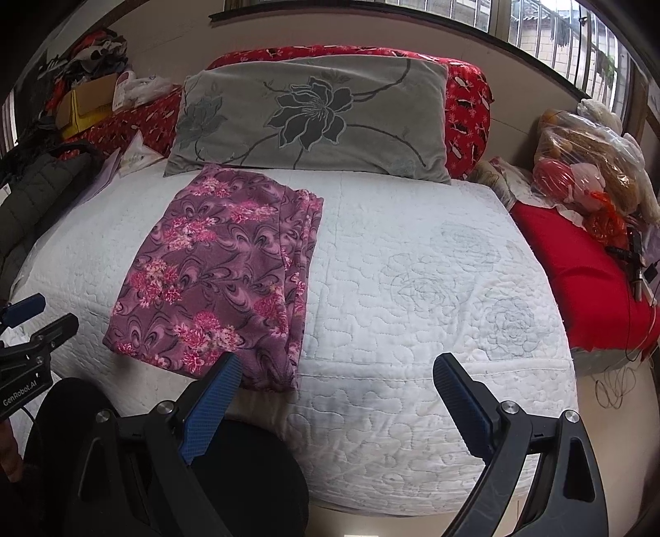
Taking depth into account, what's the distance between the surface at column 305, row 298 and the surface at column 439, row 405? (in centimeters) ~16.0 cm
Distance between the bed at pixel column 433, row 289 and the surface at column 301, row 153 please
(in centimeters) ~35.8 cm
